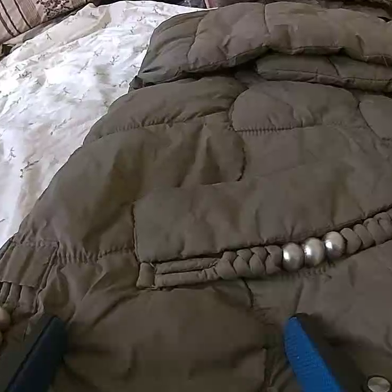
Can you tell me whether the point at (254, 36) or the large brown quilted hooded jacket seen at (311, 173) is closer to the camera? the large brown quilted hooded jacket seen at (311, 173)
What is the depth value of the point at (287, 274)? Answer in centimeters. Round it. around 12 centimeters
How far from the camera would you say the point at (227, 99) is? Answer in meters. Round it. around 0.23 meters
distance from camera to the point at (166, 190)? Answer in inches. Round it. around 6 inches
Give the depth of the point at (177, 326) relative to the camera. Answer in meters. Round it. around 0.10 meters
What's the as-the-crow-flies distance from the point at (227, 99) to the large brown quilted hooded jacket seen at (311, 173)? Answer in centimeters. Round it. around 10 centimeters
